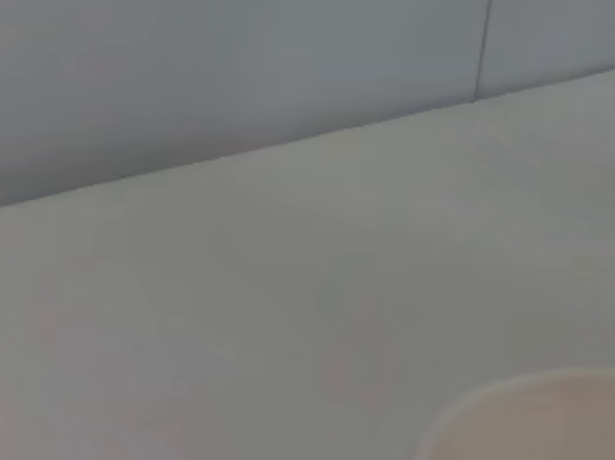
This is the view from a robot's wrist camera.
the spot at column 399, row 96 or the spot at column 48, row 155 nearer to camera
a: the spot at column 399, row 96
b: the spot at column 48, row 155
b
What's the depth of the spot at column 568, row 114 in this frame?
a: 36.0 cm
b: 58.8 cm
b
Ranking the spot at column 84, row 86 and the spot at column 360, row 411 by distance from the camera, which comes out farther?
a: the spot at column 360, row 411
b: the spot at column 84, row 86
b
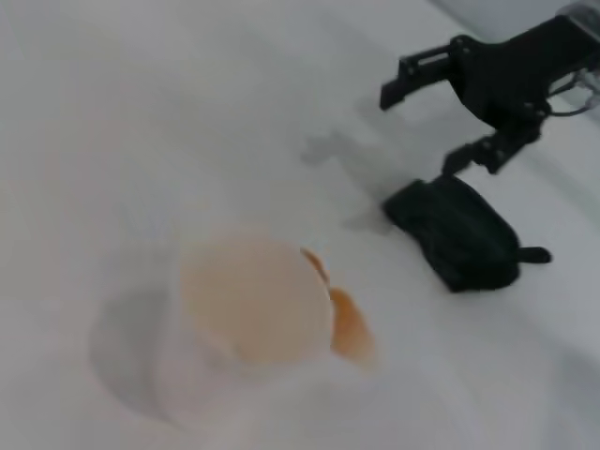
the spot at column 190, row 410 or the spot at column 267, row 214 nearer to camera
a: the spot at column 267, row 214
b: the spot at column 190, row 410
b
What's the depth of the spot at column 371, row 221 in this frame?
a: 93.5 cm
b: 44.5 cm
c: 64.5 cm
d: 30.7 cm
b
Ranking the spot at column 145, row 346 and the spot at column 372, row 223 by distance from the camera, which comes out farther?
a: the spot at column 145, row 346
b: the spot at column 372, row 223
b
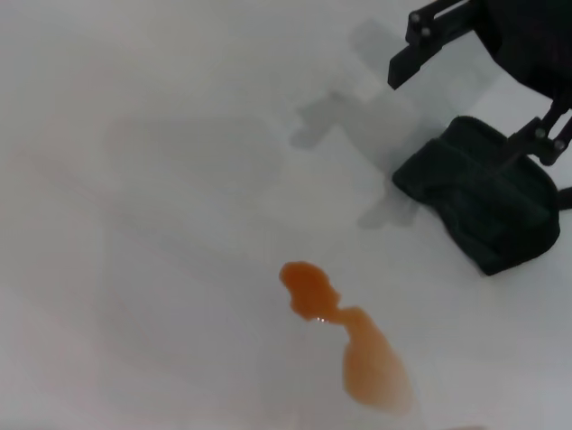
the spot at column 230, row 32 or the spot at column 531, row 92 nearer to camera
a: the spot at column 531, row 92
b: the spot at column 230, row 32
b
What's the depth of the spot at column 392, row 108 in this frame?
a: 41.2 cm
b: 79.0 cm
a
